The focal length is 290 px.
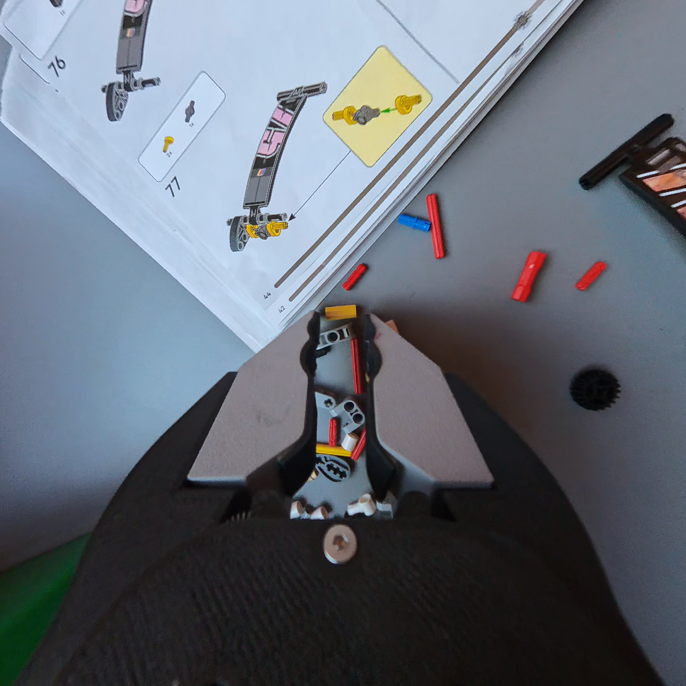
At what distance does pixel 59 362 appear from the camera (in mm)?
170

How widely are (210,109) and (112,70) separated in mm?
54

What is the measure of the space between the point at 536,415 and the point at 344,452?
0.350ft

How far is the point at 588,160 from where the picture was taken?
138mm

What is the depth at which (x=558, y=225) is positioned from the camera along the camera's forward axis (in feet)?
0.468

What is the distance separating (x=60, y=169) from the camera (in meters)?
0.154

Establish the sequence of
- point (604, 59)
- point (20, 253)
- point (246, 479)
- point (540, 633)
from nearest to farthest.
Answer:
point (540, 633) → point (246, 479) → point (604, 59) → point (20, 253)

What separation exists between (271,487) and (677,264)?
20.8 cm

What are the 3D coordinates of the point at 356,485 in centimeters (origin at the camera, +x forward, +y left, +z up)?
(16.9, -0.8, -8.4)

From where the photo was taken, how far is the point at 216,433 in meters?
0.074

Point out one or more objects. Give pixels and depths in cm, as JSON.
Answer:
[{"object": "red axle", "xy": [356, 365], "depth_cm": 15.5}, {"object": "grey table", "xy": [482, 352], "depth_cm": 15.4}, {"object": "blue pin", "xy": [413, 221], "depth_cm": 14.3}, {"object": "grey connector", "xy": [334, 336], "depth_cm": 15.4}, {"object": "open instruction booklet", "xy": [222, 111], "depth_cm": 14.0}]

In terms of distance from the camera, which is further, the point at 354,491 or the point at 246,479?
the point at 354,491

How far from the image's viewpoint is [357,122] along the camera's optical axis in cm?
13.2

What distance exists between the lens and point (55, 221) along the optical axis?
0.159 meters

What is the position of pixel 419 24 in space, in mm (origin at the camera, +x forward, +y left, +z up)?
(122, -32, 135)

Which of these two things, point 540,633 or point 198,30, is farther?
point 198,30

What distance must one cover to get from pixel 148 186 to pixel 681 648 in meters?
0.396

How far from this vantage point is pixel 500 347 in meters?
0.153
